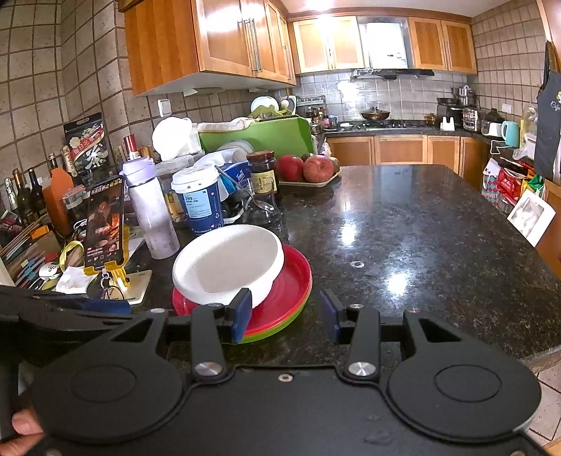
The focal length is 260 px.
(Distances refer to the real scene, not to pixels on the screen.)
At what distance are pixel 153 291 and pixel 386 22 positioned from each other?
3.01 m

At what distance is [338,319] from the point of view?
0.09m

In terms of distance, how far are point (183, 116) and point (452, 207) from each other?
1.21 meters

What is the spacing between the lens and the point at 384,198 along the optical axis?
540 millimetres

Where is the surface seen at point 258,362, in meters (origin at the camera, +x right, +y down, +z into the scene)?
(-0.030, 0.130, 0.236)

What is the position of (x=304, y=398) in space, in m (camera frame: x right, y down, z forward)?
(0.003, 0.036, 0.048)

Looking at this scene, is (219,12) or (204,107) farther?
(204,107)

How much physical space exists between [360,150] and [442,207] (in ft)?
6.92

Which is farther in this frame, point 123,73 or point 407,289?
point 123,73

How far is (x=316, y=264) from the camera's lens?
0.37 meters

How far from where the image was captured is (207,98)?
4.372 ft

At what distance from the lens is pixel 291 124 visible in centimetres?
72.8

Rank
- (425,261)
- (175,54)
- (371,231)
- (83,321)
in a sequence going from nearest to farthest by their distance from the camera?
(83,321) → (425,261) → (371,231) → (175,54)

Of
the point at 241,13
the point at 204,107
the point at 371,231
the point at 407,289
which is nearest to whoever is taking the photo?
the point at 407,289

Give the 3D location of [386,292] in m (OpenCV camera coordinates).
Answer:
(0.119, 0.074, 0.297)

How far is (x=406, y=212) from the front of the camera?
0.47 meters

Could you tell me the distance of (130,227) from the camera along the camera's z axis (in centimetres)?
54.9

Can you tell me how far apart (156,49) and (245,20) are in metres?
0.59

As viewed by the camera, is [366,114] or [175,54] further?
[366,114]

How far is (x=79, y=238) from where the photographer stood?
51.7cm

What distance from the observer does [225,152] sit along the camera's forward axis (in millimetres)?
582

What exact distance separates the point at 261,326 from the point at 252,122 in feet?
2.14

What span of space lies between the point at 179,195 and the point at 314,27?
264.3cm
